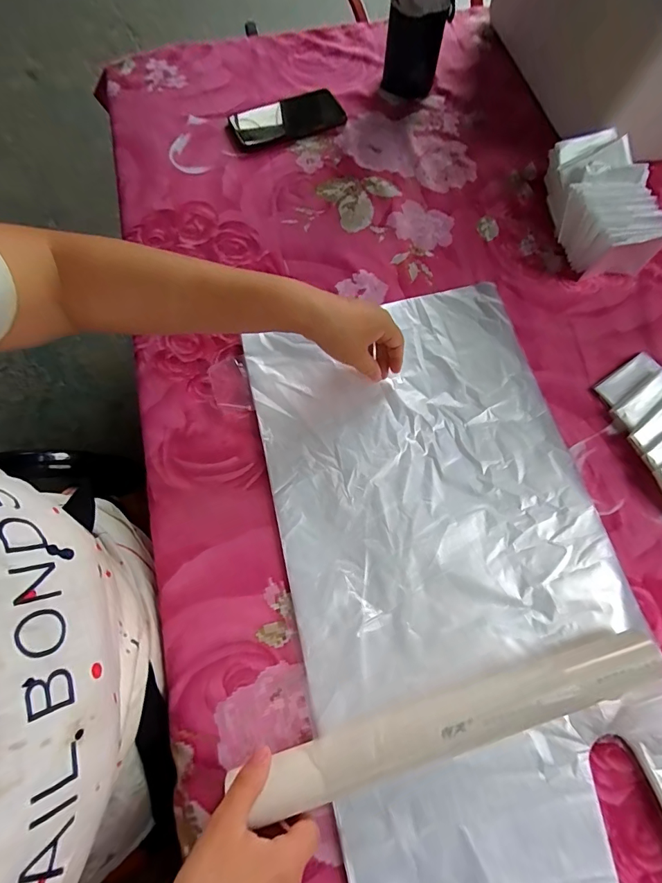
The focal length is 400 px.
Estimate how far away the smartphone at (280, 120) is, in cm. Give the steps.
Edge pixels: (232, 136), (340, 105)
Real size parallel to the image plane: about 16.7 cm
Size in pixels = sqrt((340 - 232)^2 + (136 - 105)^2) = 112 px
Depth = focal length * real size / size in pixels = 400 * 16.7 / 112 = 59.6 cm
